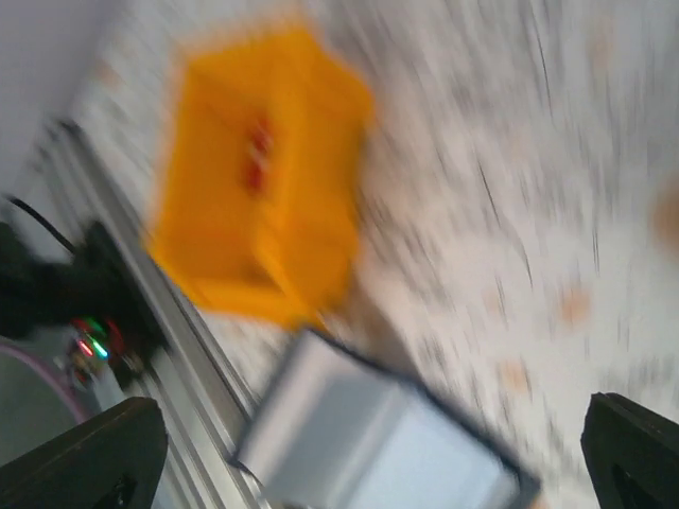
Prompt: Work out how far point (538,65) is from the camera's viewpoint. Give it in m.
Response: around 0.24m

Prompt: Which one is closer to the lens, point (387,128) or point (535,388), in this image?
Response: point (535,388)

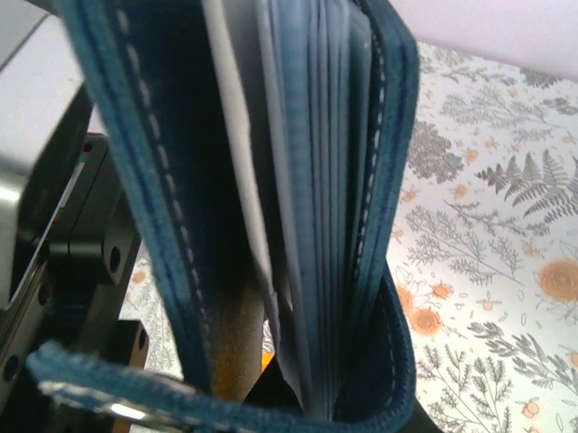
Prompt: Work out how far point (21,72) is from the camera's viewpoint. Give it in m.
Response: around 0.07m

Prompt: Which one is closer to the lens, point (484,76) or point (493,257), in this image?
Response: point (493,257)

